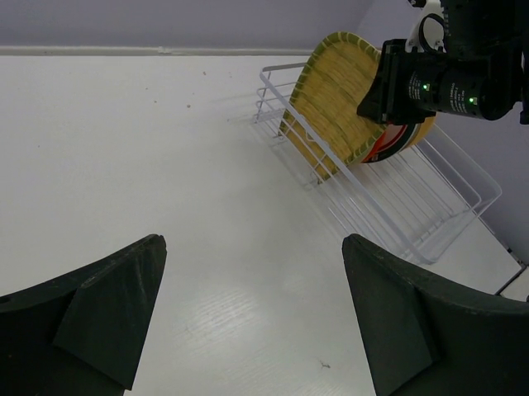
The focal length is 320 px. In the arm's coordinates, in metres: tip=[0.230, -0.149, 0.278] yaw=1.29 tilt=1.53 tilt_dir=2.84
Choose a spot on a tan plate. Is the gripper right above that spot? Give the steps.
Tan plate: at (336, 77)
Going straight down, the gripper lands at: (179, 356)
Gap right in the picture: about 0.157 m
Gap up in the picture: about 0.365 m
Picture right, in the arm's axes = (cos(yaw), sin(yaw)) = (cos(1.29), sin(1.29)) = (0.277, 0.961)
Picture up, in the arm's axes = (-sin(yaw), cos(yaw)) = (-0.961, 0.277)
Move = gap right * picture right + gap up * picture up = 0.157 * (0.277, 0.961) + 0.365 * (-0.961, 0.277) = (-0.307, 0.252) m
New position = tip + move = (0.230, -0.149) + (-0.307, 0.252) = (-0.077, 0.103) m
Distance to move = sqrt((-0.307)^2 + 0.252^2) = 0.397 m
Lined up (within 0.02 m)? 0.397 >= 0.02, so no
